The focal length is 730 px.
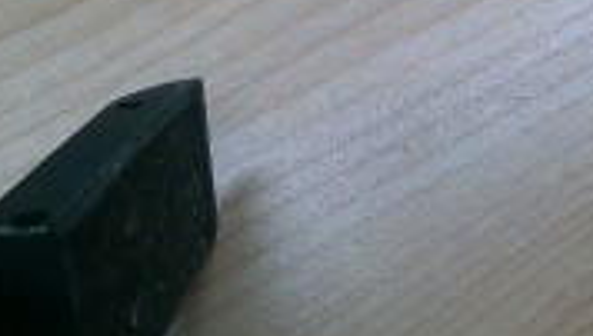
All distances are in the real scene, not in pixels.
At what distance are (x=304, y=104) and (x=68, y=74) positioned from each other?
39 millimetres

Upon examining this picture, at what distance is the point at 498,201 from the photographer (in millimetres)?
103

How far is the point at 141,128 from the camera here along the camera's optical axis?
8.4 cm

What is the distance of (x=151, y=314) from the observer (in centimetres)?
8.4

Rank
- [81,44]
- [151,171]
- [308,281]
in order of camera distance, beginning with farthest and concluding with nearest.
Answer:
[81,44] > [308,281] > [151,171]

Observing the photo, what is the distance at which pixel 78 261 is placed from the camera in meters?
0.070

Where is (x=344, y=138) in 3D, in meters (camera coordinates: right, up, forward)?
(0.008, 0.005, 0.111)

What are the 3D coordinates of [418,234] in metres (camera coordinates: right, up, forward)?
(0.018, -0.009, 0.104)

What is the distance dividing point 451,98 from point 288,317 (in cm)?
4.1

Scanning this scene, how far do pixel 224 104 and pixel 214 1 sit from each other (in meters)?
0.020

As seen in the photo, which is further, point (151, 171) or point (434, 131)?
point (434, 131)

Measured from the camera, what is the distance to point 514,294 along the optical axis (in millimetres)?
98

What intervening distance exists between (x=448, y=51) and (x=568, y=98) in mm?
20

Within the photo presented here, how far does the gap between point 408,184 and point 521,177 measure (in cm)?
1.7

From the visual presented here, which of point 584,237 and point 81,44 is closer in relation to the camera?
point 584,237

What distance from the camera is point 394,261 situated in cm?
10.3

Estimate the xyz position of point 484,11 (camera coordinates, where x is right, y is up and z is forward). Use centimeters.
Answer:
(3.1, 2.6, 11.5)

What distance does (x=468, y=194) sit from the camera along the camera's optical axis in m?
0.105

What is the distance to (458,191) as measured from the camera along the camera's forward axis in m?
0.105

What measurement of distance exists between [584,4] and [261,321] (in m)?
0.071

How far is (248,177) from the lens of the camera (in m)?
0.111

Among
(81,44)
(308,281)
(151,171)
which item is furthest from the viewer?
(81,44)
